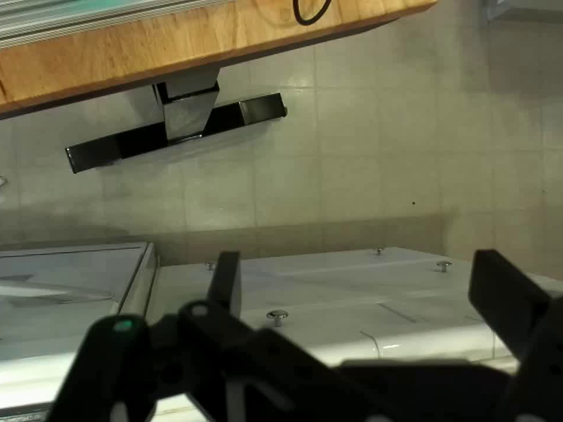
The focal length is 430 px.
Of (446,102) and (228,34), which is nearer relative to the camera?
(228,34)

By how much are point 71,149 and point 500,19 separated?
1604mm

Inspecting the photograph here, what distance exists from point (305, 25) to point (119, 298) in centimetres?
45.5

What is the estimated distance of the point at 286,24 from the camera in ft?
1.92

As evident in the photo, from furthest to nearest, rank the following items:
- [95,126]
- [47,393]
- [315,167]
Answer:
[315,167] > [95,126] > [47,393]

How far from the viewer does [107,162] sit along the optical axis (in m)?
1.28

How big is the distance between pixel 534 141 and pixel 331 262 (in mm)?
1077

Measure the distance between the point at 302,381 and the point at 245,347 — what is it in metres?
0.02

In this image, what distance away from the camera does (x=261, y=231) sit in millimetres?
1459

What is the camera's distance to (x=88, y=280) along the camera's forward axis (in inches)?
29.02

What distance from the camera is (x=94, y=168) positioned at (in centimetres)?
134.5

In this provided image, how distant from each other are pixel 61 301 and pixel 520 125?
5.636 ft

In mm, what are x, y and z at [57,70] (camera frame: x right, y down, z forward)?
(-273, -172, 525)

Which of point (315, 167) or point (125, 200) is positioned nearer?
point (125, 200)

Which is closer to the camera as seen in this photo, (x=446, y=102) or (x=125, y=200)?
(x=125, y=200)

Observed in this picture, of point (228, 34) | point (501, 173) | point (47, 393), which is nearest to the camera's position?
point (47, 393)

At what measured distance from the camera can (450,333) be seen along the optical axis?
1.760 ft

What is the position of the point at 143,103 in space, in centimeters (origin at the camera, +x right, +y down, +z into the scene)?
(-43.9, -34.4, 137.2)

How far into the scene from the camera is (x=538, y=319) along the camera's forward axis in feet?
0.40

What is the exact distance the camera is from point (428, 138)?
1.59m

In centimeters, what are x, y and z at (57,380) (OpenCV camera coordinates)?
(-21.9, 16.5, 41.7)

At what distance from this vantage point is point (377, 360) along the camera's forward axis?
1.638ft

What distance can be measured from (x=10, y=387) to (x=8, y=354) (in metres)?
0.03
